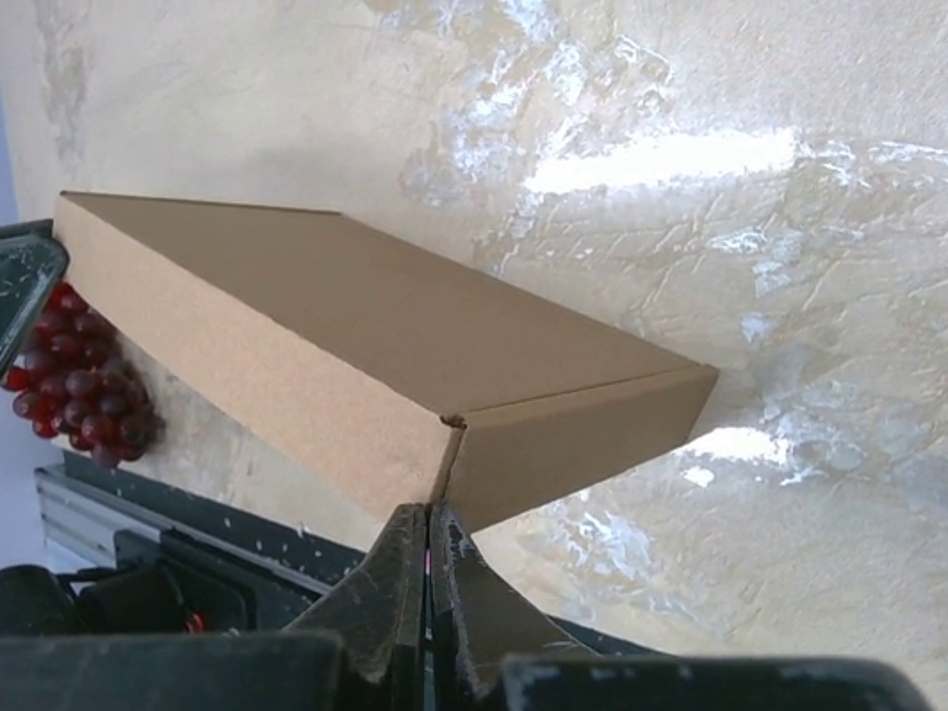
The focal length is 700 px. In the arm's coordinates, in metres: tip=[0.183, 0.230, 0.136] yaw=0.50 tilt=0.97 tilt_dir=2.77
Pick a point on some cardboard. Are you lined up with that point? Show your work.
Cardboard: pixel (400, 371)
Going straight down, the gripper lands at: (545, 483)
Offset right in the image ≈ -0.015 m
Offset up in the image ≈ 0.030 m
Image right, in the arm's axes = (cos(yaw), sin(yaw)) = (cos(0.50), sin(0.50)) = (0.878, 0.479)
Image up, in the arm's axes = (-sin(yaw), cos(yaw)) = (-0.479, 0.878)
Move = offset right * image right + offset up * image up = -0.015 * (0.878, 0.479) + 0.030 * (-0.479, 0.878) = (-0.028, 0.019) m
New position = tip + move = (0.183, 0.230) + (-0.028, 0.019) = (0.155, 0.249) m
Length of the move = sqrt((-0.028)^2 + 0.019^2) = 0.034 m
Lined up (within 0.02 m)? 0.034 >= 0.02, so no
